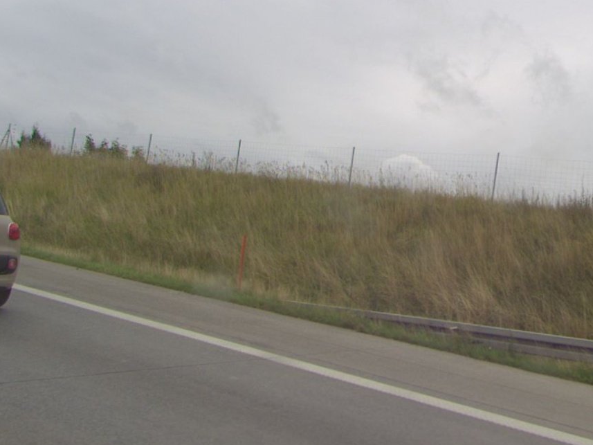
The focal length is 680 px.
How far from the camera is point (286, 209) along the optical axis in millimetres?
21626

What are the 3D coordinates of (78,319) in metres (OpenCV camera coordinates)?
(-2.63, 1.17, 9.25)

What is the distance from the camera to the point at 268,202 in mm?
22487

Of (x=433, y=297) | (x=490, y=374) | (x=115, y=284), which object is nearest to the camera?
(x=490, y=374)

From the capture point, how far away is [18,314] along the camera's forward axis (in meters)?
9.16

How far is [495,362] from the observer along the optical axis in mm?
9122

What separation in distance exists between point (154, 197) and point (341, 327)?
1539 cm

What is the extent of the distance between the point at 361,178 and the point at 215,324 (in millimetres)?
12687

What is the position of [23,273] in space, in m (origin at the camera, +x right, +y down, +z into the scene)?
(-2.71, 0.51, 7.73)

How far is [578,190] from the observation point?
55.3 feet

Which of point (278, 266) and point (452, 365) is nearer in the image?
point (452, 365)

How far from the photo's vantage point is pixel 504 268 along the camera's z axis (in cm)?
1527

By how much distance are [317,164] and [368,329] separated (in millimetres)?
13493

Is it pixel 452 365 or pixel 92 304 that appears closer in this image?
pixel 452 365

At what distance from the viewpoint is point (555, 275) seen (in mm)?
14387

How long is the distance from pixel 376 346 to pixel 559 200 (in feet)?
32.9

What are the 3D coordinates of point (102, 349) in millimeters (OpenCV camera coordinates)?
(-1941, 1262, 7598)

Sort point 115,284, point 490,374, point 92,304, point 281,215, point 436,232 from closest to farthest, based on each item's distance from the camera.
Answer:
point 490,374 < point 92,304 < point 115,284 < point 436,232 < point 281,215

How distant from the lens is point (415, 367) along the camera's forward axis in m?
8.28

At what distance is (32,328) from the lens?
8.41m

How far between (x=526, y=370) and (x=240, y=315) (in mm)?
4707

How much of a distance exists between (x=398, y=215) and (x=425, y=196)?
1180 millimetres

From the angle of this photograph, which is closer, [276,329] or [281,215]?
[276,329]
